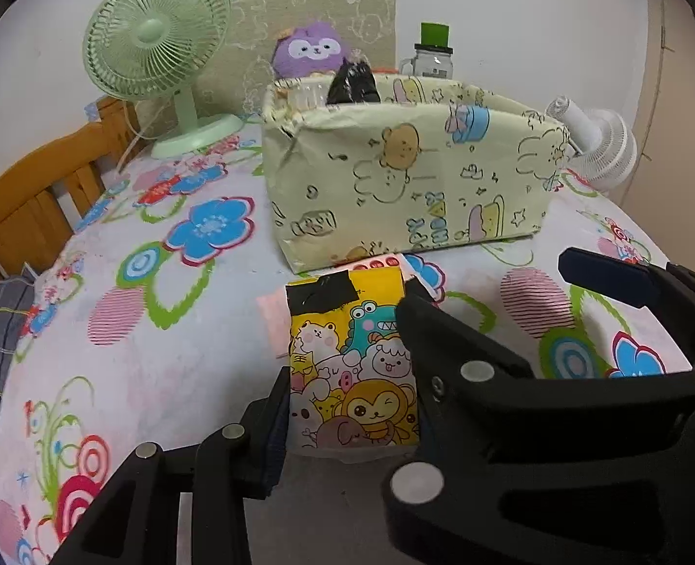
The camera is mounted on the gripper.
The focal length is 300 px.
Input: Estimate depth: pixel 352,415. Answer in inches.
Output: 3.6 inches
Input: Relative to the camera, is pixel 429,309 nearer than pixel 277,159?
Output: Yes
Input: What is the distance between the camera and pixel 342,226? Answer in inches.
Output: 6.2 inches
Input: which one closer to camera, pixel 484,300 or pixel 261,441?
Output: Pixel 261,441
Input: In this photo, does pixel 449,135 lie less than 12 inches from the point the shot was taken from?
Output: Yes
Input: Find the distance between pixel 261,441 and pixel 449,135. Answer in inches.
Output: 6.0 inches
